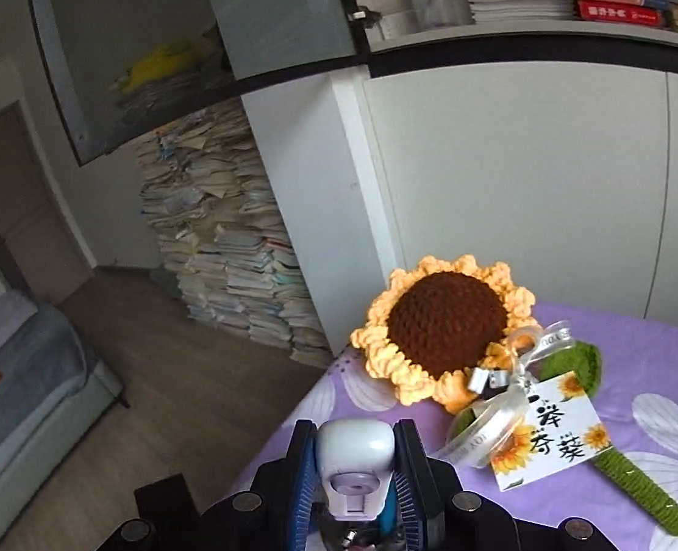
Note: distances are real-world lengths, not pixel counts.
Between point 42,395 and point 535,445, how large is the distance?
1.448m

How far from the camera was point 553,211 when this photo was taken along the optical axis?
55.9cm

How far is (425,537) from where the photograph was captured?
63mm

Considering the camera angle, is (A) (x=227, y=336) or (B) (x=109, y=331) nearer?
(A) (x=227, y=336)

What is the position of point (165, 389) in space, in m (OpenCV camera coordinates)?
(-0.696, 0.430, 1.333)

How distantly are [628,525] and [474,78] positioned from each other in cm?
61.3

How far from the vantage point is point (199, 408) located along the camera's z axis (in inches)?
46.89

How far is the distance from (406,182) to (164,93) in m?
0.470

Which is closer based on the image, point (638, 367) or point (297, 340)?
point (638, 367)

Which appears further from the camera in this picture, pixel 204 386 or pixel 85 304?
pixel 85 304

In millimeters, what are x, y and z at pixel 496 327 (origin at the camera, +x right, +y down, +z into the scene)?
(160, 50, 357)

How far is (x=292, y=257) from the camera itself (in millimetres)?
1076

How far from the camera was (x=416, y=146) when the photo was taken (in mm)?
646

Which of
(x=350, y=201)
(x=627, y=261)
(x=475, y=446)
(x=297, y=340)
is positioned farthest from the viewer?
(x=297, y=340)

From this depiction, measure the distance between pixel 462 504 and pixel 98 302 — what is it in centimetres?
304.4

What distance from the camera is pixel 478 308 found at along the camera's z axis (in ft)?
1.192

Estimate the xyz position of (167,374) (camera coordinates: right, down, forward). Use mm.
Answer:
(-720, 388, 1411)

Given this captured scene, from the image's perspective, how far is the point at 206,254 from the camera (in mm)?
1340

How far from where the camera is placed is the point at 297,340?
4.069 ft

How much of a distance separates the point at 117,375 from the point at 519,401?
1.766 meters

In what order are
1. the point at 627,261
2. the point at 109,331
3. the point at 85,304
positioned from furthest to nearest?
the point at 85,304, the point at 109,331, the point at 627,261

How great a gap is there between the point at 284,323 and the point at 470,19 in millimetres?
1048

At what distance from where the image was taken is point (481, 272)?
43.6 cm
